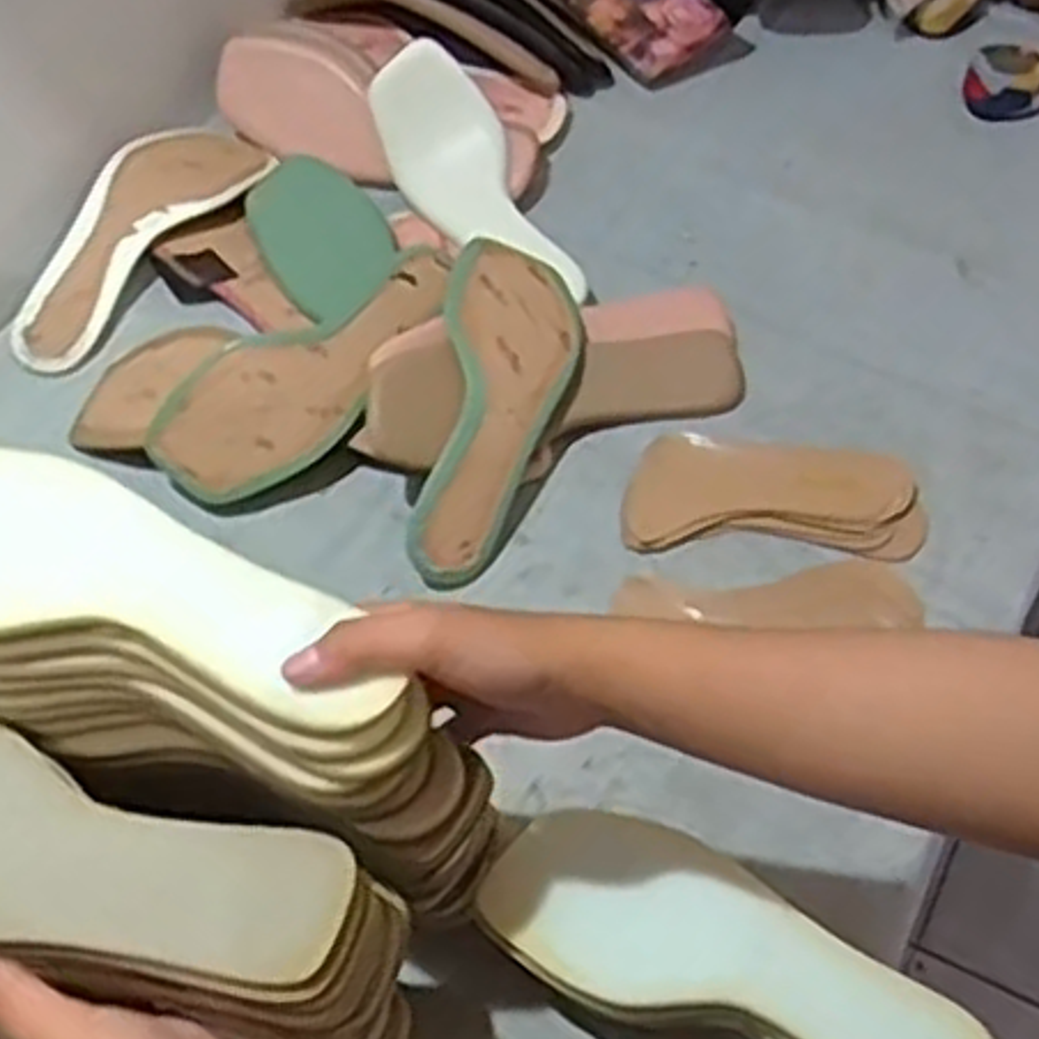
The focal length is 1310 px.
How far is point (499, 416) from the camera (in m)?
0.791
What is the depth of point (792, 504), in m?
0.793
